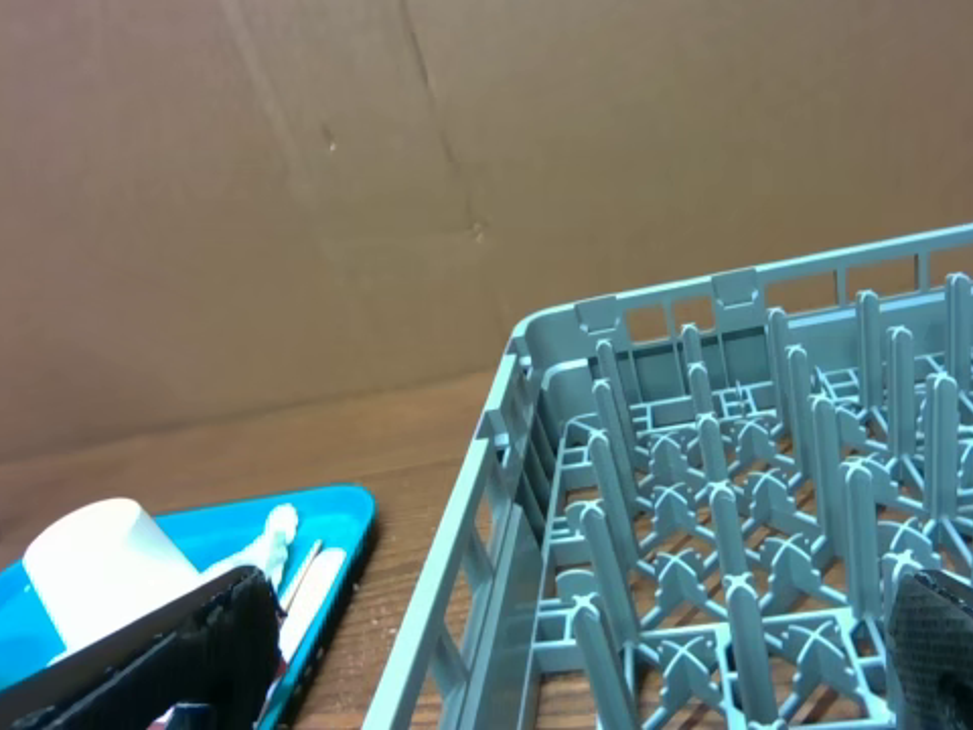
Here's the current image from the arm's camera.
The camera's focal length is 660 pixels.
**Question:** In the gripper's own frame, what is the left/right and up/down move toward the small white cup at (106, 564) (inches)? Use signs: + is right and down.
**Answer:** -10.3, 6.9

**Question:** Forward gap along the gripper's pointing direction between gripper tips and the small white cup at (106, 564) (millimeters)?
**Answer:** 203

